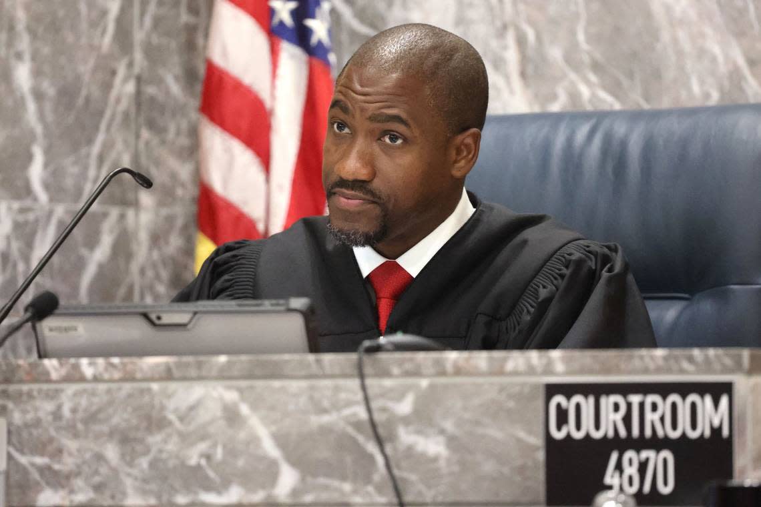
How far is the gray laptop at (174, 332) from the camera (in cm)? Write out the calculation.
Opposite edges: (33, 334), (313, 325)
Actual span ≈ 29.0 cm
Span in pixels = √((313 - 33)² + (334 - 325)²) = 280 px
Focal length ≈ 4450 px
Depth = focal length · actual span / span in pixels = 4450 · 29.0 / 280 = 460.9 cm
